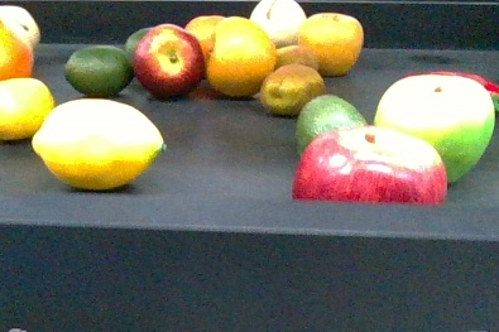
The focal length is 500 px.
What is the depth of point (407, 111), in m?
0.362
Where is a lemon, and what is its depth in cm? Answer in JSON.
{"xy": [96, 143], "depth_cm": 34.2}
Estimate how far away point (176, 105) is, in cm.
55.5
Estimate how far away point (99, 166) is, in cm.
34.6
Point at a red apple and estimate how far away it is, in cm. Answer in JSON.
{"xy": [369, 167], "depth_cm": 25.8}
